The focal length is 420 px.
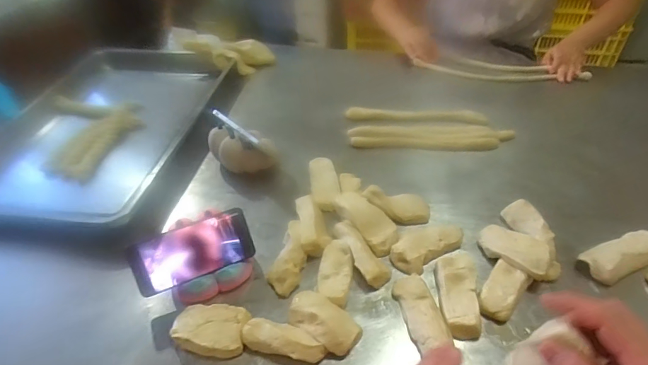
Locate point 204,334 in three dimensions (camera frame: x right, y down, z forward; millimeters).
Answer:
(-152, 194, 532)

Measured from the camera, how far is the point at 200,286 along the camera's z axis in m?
0.60

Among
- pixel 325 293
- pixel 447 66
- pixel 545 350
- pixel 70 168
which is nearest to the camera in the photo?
pixel 545 350

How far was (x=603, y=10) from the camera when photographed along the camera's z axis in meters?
1.03

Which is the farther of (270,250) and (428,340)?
(270,250)

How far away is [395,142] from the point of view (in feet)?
2.83

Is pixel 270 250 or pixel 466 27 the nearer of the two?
pixel 270 250

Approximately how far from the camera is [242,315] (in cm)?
55.2

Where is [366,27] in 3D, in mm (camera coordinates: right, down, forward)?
(229, -844, 2268)

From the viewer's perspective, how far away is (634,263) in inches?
23.49

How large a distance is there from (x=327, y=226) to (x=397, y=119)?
35.6 centimetres

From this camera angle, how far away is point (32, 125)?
3.353 ft

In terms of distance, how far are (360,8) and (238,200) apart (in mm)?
1766

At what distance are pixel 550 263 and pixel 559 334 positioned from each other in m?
0.29

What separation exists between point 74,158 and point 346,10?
1806 mm

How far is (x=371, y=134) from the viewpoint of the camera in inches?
34.46

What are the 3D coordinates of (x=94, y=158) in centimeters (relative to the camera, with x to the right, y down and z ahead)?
(-49.5, -5.1, 90.1)

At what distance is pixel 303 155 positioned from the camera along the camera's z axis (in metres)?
0.84

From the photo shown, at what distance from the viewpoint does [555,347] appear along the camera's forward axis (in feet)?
1.05

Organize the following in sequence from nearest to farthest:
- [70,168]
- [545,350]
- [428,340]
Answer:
[545,350], [428,340], [70,168]

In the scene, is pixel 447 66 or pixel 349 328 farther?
pixel 447 66

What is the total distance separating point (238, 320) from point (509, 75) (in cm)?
89.6

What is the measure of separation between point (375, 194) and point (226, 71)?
57.1 centimetres
